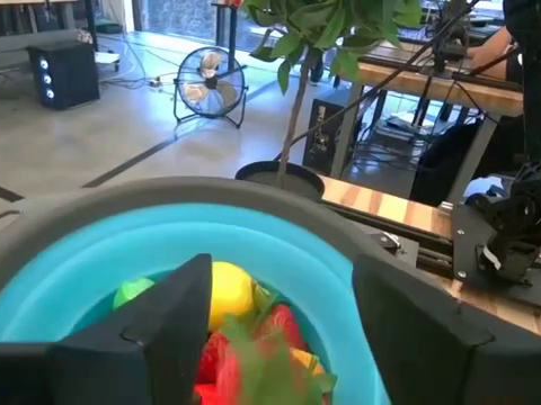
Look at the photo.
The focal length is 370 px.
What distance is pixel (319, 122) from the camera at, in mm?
About 2348 mm from the camera.
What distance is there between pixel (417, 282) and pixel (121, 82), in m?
My estimate is 4.113 m.
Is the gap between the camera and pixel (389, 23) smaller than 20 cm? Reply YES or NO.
NO
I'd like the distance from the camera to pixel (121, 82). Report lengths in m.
About 3.678 m.
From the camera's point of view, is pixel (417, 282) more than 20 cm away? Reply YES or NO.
NO
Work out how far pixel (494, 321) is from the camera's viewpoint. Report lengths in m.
I'd estimate 0.067 m.
